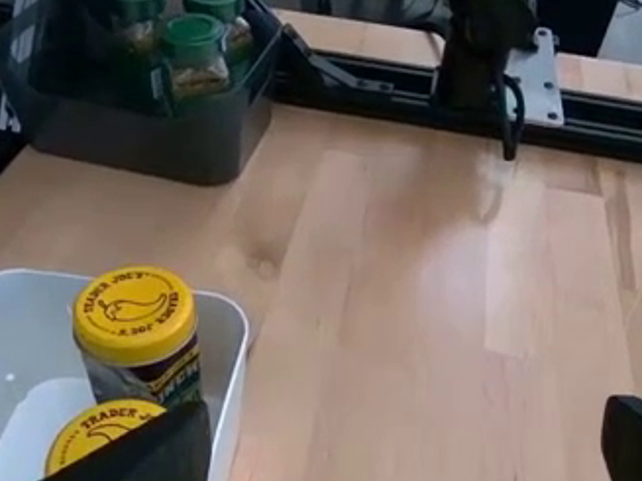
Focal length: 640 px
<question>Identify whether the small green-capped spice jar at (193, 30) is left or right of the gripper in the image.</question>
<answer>left</answer>
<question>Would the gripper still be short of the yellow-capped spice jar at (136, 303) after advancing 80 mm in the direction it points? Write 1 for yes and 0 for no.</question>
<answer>1</answer>
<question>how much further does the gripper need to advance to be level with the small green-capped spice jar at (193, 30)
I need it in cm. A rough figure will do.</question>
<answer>37 cm</answer>
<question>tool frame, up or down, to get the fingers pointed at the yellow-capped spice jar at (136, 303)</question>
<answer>down</answer>
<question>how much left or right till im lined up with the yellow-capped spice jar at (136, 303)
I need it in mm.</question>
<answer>left: 92 mm</answer>
